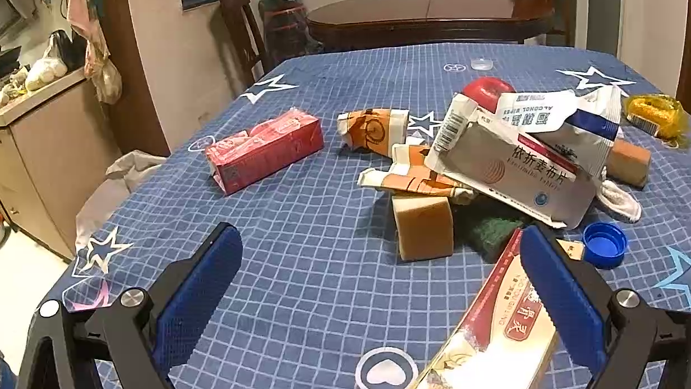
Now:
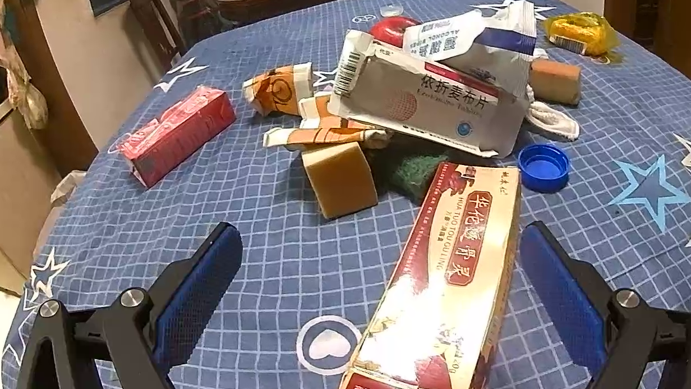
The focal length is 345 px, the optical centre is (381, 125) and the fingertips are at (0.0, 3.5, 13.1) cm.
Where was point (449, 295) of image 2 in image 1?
[505, 347]
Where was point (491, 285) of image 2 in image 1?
[542, 345]
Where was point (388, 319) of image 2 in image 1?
[450, 360]
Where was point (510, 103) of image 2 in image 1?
[585, 181]
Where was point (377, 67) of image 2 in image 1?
[477, 132]
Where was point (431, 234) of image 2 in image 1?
[499, 292]
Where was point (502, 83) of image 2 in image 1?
[582, 162]
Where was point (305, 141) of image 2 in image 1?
[399, 188]
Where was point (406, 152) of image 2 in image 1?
[486, 212]
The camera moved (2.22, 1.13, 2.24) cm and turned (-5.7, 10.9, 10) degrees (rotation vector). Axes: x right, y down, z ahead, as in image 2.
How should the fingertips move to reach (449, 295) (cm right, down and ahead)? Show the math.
Same point in image 1: (505, 347)
Lens distortion: too large to triangulate
Depth ≈ 14.7 cm
Right of the camera ≈ 3.2 cm
Down from the camera ≈ 8.0 cm
Offset = (right, down, depth) − fingertips = (3.2, 8.0, 14.7) − (0.0, 3.5, 13.1) = (3.2, 4.5, 1.6) cm
If I closed now, would that point be between the fingertips? no
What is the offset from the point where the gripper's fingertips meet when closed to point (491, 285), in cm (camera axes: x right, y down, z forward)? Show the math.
Same point in image 1: (542, 345)
Lens distortion: too large to triangulate
Depth ≈ 14.6 cm
Right of the camera ≈ 5.3 cm
Down from the camera ≈ 7.6 cm
Offset = (right, down, depth) − fingertips = (5.3, 7.6, 14.6) − (0.0, 3.5, 13.1) = (5.3, 4.1, 1.5) cm
If I closed now, would that point be between the fingertips? no
